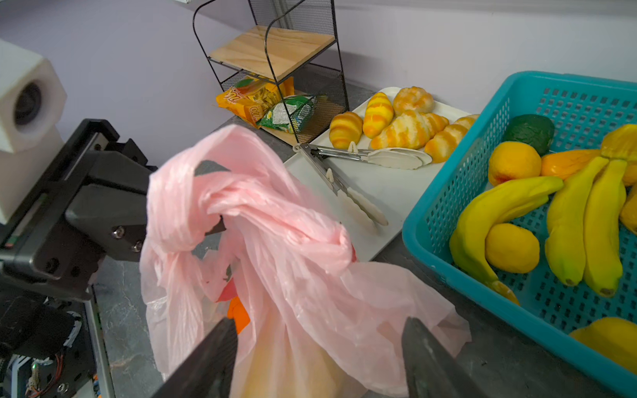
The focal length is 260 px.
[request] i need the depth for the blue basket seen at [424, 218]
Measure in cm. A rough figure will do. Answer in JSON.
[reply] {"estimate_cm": 30}
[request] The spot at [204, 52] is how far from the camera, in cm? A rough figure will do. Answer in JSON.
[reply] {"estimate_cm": 62}
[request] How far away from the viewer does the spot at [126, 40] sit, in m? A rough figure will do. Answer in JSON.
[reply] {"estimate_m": 0.55}
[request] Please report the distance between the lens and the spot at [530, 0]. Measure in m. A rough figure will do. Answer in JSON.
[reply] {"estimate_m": 0.37}
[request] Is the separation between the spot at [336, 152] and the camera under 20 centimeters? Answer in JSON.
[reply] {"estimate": false}
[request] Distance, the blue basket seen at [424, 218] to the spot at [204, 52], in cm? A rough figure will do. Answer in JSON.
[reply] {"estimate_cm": 62}
